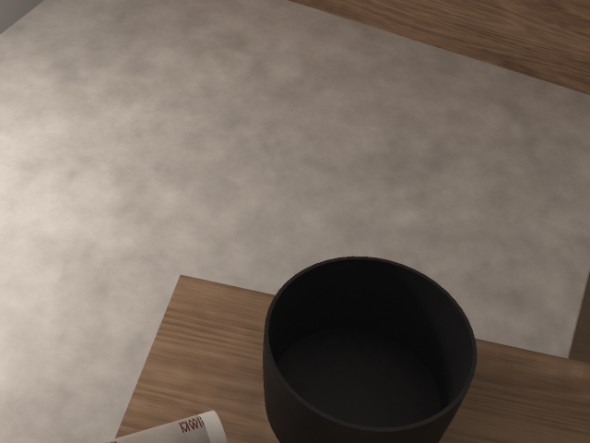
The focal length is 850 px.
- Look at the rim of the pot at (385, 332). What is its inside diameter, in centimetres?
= 19.4
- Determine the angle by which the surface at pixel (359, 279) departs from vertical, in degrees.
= 2
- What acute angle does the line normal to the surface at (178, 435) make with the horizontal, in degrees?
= 83
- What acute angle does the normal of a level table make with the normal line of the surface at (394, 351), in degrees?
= 0
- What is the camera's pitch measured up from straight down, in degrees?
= 44
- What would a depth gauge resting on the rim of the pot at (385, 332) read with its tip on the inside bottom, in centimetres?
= 10.7
